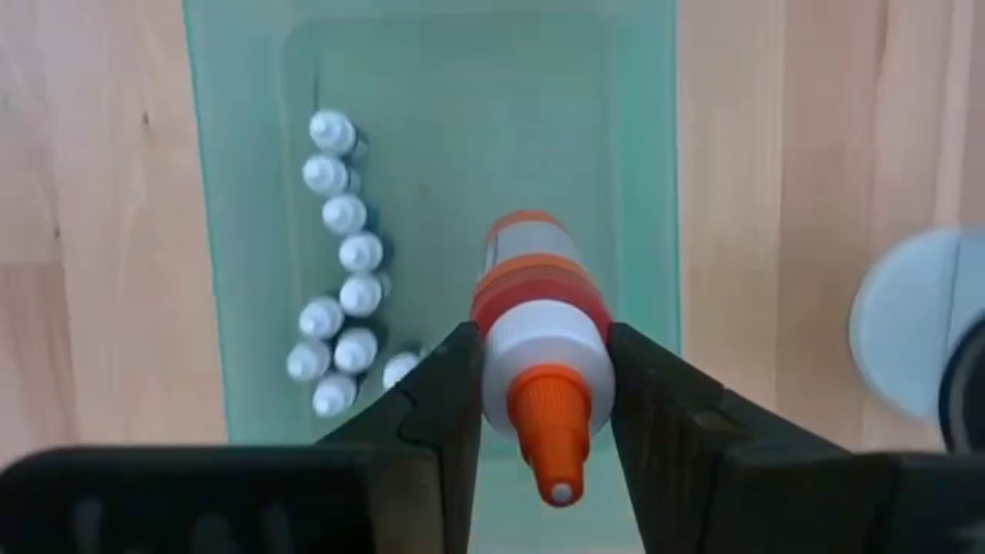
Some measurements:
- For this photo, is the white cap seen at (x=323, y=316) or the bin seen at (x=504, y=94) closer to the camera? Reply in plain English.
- Of the bin seen at (x=504, y=94) and the white cap seen at (x=323, y=316), the one nearer the lens is the white cap.
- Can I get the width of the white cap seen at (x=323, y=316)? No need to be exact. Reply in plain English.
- Width-wise, the white cap seen at (x=323, y=316) comes in at 2 centimeters.
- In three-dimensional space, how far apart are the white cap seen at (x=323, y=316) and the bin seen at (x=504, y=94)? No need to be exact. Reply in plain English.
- The white cap seen at (x=323, y=316) and the bin seen at (x=504, y=94) are 14 centimeters apart.
